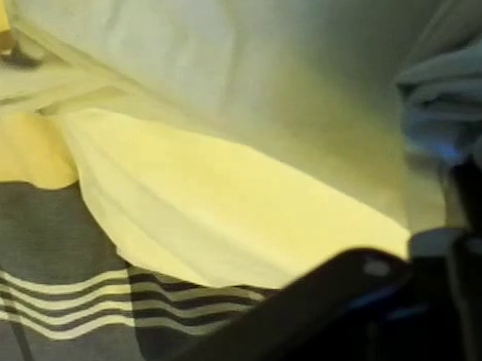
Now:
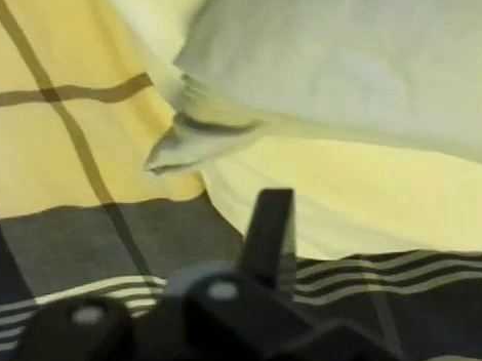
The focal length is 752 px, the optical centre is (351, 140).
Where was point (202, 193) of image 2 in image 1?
[73, 184]
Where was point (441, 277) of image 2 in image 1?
hidden
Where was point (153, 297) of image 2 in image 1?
[1, 296]
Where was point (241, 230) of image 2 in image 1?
[110, 234]
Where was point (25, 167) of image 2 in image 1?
out of view
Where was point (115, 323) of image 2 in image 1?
on the gripper
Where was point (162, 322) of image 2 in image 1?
on the gripper
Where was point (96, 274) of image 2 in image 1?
out of view
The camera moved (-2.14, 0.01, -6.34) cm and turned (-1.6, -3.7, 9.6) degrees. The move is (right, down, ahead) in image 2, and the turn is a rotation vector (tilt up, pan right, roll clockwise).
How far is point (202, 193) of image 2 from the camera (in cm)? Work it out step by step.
In image 1: (73, 184)
Lens distortion: small
Corrected for the turn = (73, 184) rotated by (1.6, 3.7, -9.6) degrees = (136, 203)
Parallax in x = 136 - 202 = -66 px
Pixels from centre = 136 - 351 = -215 px
Depth = (focal length · move right - pixels from centre · move ahead) / parallax = (752 · (-2.14) - (-215) · (-6.34)) / (-66) = (-1609.28 - 1363.1) / (-66) = -2972.38 / (-66) = 45.0 cm
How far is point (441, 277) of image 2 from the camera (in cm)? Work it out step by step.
In image 1: hidden, so can't triangulate
Depth by eye ≈ 47.8 cm
